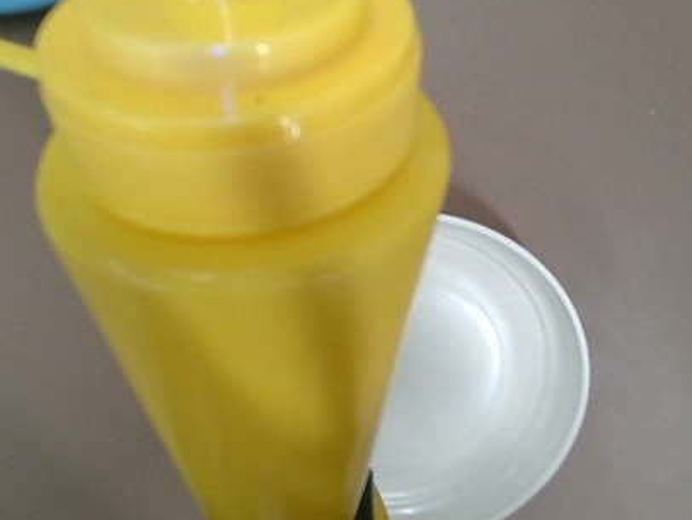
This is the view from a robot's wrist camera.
further back: the spot at (86, 479) or the yellow squeeze bottle located at (244, 232) - the spot at (86, 479)
camera depth of the spot at (205, 503) - 11.3 cm
point-to-point distance the spot at (86, 479)–the yellow squeeze bottle located at (244, 232) - 33.2 cm
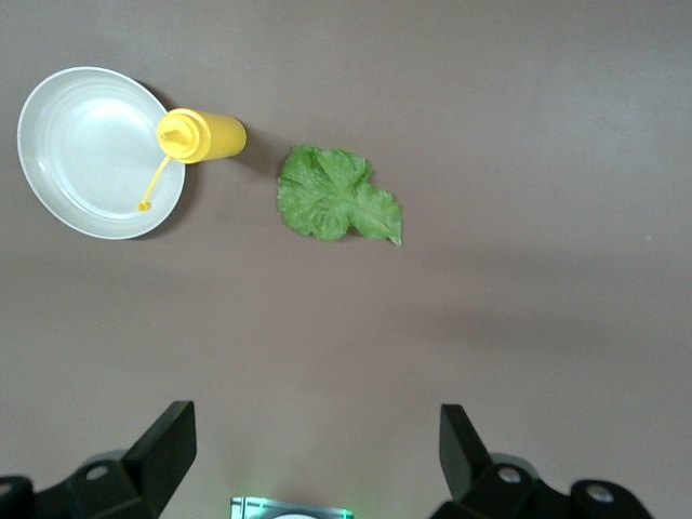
further back: the green lettuce leaf located at (337, 195) or the yellow squeeze bottle located at (207, 134) - the green lettuce leaf
camera depth of the beige plate located at (88, 151) - 51.0 cm
point-to-point distance the green lettuce leaf located at (337, 195)–the yellow squeeze bottle located at (207, 134) - 18.0 cm
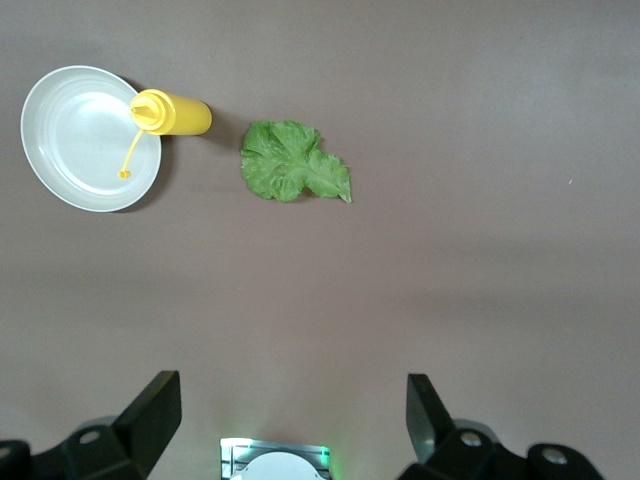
further back: the lettuce located at (293, 163) or the spot at (251, 418) - the spot at (251, 418)
camera depth of the spot at (529, 39) - 50.1 cm
point-to-point distance the lettuce located at (293, 163)–the spot at (227, 257) - 17.9 cm
